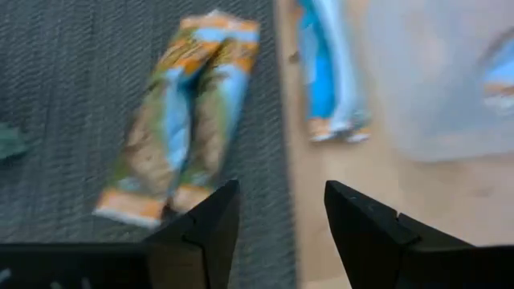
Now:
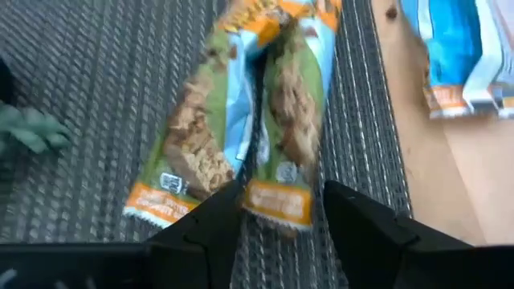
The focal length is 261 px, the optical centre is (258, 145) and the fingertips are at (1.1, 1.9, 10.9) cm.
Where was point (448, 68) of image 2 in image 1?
[322, 105]
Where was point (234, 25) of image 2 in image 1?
[170, 61]
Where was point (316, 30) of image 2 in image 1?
[229, 73]
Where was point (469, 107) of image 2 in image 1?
[333, 134]
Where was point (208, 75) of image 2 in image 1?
[151, 103]
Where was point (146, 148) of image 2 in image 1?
[100, 156]
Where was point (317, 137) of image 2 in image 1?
[223, 153]
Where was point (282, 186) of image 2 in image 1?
[197, 188]
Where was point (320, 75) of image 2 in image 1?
[229, 108]
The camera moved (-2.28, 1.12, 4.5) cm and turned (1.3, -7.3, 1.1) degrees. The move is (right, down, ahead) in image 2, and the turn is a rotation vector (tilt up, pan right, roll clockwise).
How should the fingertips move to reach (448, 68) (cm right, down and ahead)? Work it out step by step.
Match in image 1: (322, 105)
Lens distortion: small
Corrected for the turn = (322, 105) rotated by (-1.3, 7.3, -1.1) degrees = (358, 108)
Disparity in x = 358 - 448 = -90 px
Pixels from centre = 358 - 258 = 100 px
Depth = (focal length * move right - pixels from centre * move ahead) / disparity = (261 * (-2.28) - 100 * 4.5) / (-90) = (-595.08 - 450) / (-90) = -1045.08 / (-90) = 11.6 cm
Right of the camera = (x - centre x) * depth / focal length = (448 - 258) * 11.6 / 261 = 8.4 cm
Down from the camera = (y - centre y) * depth / focal length = (68 - 145) * 11.6 / 261 = -3.4 cm
Offset = (right, down, depth) - fingertips = (8.4, -3.4, 11.6) - (1.1, 1.9, 10.9) = (7.3, -5.3, 0.7) cm
Would closing now pinch that exact spot? no
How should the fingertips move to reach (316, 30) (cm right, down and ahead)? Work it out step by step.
Match in image 1: (229, 73)
Lens distortion: small
Corrected for the turn = (229, 73) rotated by (-1.3, 7.3, -1.1) degrees = (261, 80)
Disparity in x = 261 - 316 = -55 px
Pixels from centre = 261 - 258 = 3 px
Depth = (focal length * move right - pixels from centre * move ahead) / disparity = (261 * (-2.28) - 3 * 4.5) / (-55) = (-595.08 - 13.5) / (-55) = -608.58 / (-55) = 11.1 cm
Right of the camera = (x - centre x) * depth / focal length = (316 - 258) * 11.1 / 261 = 2.5 cm
Down from the camera = (y - centre y) * depth / focal length = (30 - 145) * 11.1 / 261 = -4.9 cm
Offset = (right, down, depth) - fingertips = (2.5, -4.9, 11.1) - (1.1, 1.9, 10.9) = (1.4, -6.8, 0.2) cm
Would closing now pinch that exact spot? no
